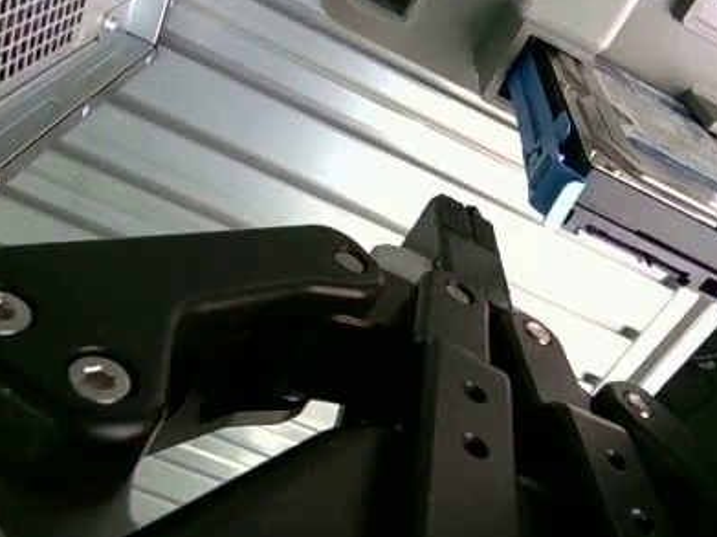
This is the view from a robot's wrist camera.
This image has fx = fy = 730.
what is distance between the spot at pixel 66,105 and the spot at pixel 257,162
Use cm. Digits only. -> 12.5
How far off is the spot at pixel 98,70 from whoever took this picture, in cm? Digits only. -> 30.2
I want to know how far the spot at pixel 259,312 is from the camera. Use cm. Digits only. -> 10.0
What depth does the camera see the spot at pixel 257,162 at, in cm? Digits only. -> 38.5
